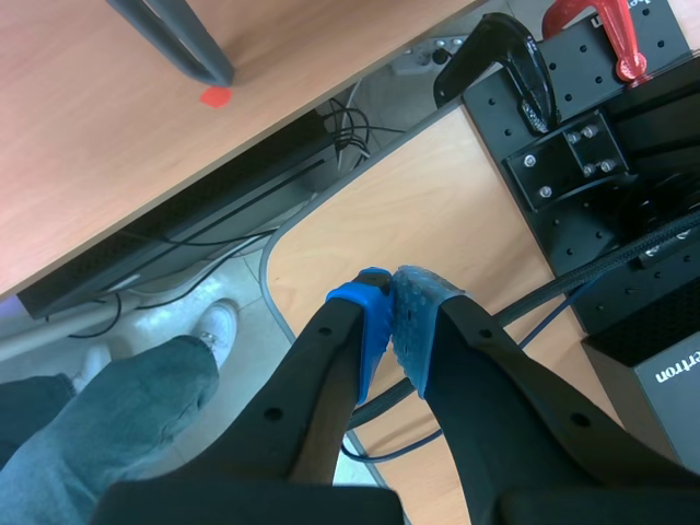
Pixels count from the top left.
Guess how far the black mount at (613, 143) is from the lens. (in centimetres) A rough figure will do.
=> 32cm
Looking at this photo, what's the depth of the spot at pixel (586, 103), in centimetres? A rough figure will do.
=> 37cm
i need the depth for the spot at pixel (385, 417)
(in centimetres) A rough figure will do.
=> 40cm
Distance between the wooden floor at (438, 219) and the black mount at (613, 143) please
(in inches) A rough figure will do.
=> 6in
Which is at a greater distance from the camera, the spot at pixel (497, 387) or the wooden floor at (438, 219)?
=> the wooden floor at (438, 219)
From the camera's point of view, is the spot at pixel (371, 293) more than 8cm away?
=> yep
